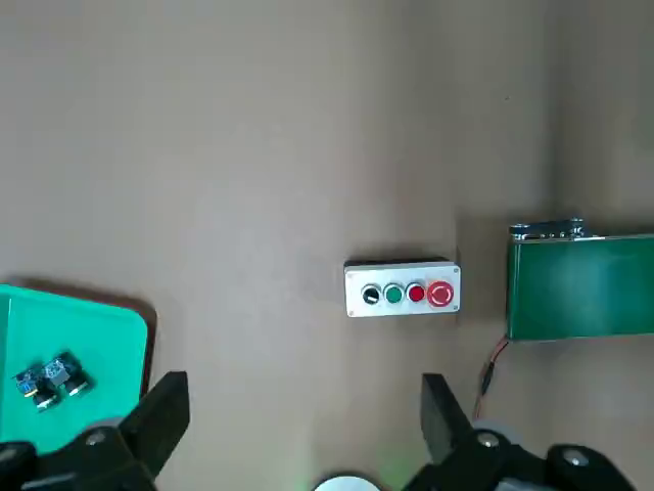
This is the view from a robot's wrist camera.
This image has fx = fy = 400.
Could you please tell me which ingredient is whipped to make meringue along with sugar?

Egg whites

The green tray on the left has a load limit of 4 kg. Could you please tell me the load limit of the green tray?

The green tray's load limit is 4 kg.

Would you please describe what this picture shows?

A gripper's black fingers reach in from the bottom over a plain greyish surface with a green tray holding small parts on the left, a button panel near the middle and a dark green box with wires on the right.

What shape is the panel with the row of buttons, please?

A rectangle

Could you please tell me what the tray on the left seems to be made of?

It seems to be made of plastic.

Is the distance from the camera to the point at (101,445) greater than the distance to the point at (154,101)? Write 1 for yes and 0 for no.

0

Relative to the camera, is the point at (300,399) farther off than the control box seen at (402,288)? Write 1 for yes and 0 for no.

1

